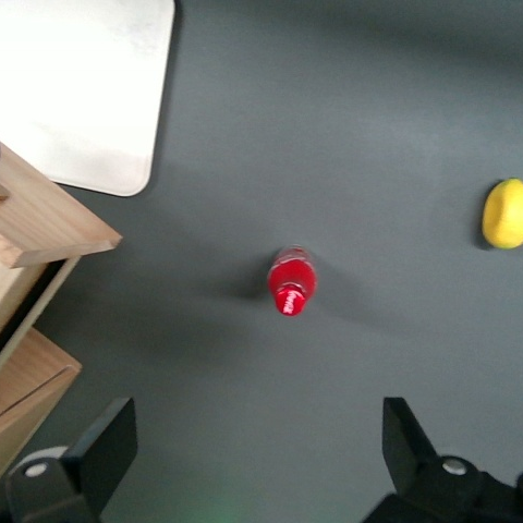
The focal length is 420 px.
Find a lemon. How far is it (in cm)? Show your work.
Location: (509, 207)
Opposite edges: (501, 248), (515, 178)
Apparent size = sqrt((515 - 501)^2 + (248 - 178)^2) = 71 px
True size: about 8.5 cm
Distance = focal length * true size / apparent size = 420 * 8.5 / 71 = 50.3 cm
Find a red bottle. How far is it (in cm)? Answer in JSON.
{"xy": [291, 275], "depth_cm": 42.1}
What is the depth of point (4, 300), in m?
0.31
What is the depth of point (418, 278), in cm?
56.1
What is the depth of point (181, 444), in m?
0.62
